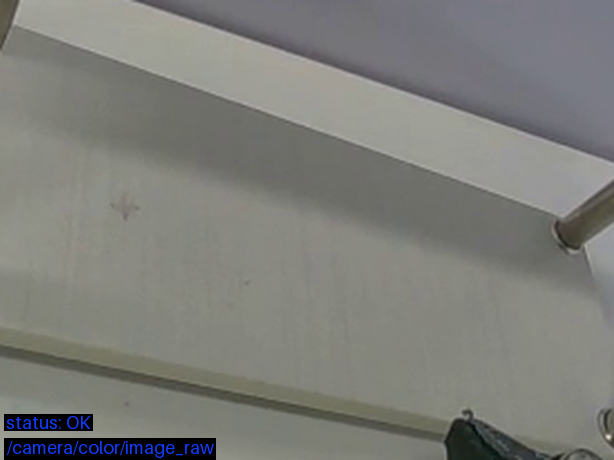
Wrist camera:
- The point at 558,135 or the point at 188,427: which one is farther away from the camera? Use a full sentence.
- Comparing the point at 558,135 with the point at 188,427, the object at greater depth is the point at 558,135.
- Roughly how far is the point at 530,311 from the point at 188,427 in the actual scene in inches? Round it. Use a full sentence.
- The Euclidean distance from the point at 530,311 to the point at 188,427 measures 10 inches.
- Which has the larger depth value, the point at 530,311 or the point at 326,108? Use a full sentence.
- In terms of distance to the camera, between the point at 530,311 and the point at 326,108 the larger belongs to the point at 326,108.
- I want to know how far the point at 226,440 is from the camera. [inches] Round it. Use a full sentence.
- The distance from the camera to the point at 226,440 is 20 inches.
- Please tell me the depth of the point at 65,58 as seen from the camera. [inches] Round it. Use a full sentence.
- The point at 65,58 lies at roughly 20 inches from the camera.
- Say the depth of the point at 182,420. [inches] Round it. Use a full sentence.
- Measured from the camera, the point at 182,420 is 19 inches away.
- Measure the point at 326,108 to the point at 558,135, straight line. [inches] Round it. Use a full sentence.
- Between the point at 326,108 and the point at 558,135, the distance is 11 inches.
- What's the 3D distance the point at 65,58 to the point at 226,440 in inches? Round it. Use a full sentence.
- The segment joining the point at 65,58 and the point at 226,440 has a length of 9 inches.
